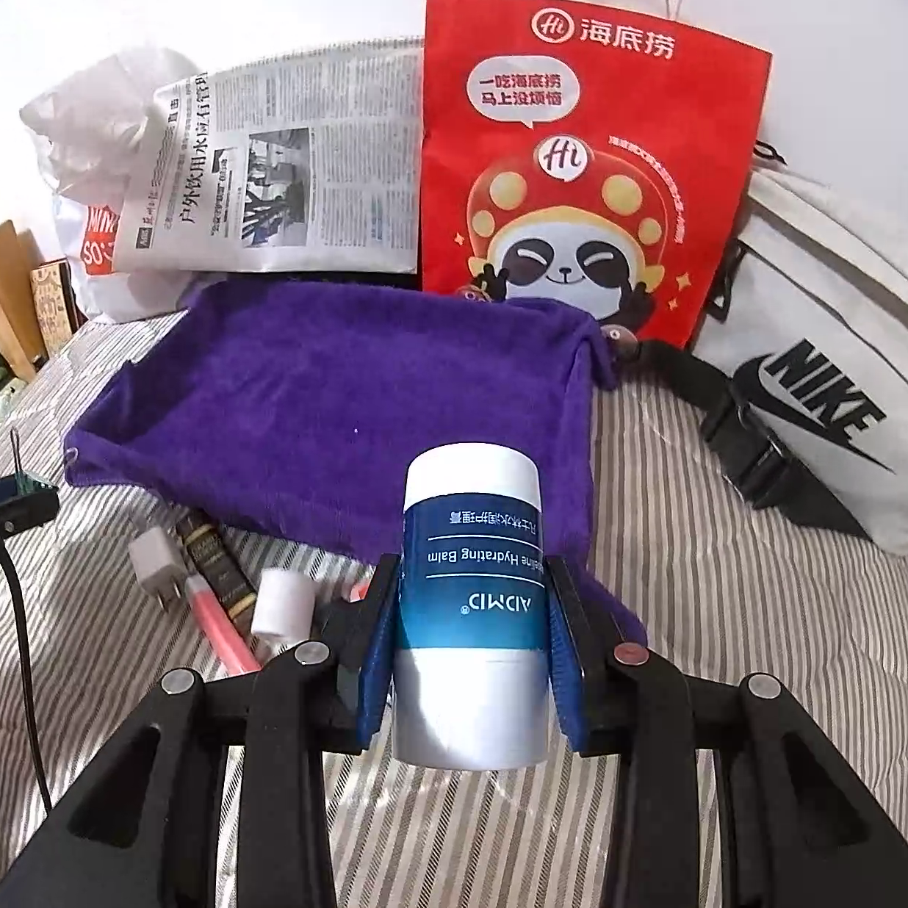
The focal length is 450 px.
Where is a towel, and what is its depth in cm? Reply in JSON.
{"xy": [284, 412], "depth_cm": 29.2}
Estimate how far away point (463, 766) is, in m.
0.074
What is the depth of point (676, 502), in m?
0.265
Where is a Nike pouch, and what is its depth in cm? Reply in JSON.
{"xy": [831, 309], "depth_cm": 21.9}
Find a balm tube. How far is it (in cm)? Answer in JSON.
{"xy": [471, 604], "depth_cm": 8.9}
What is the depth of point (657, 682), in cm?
6.6
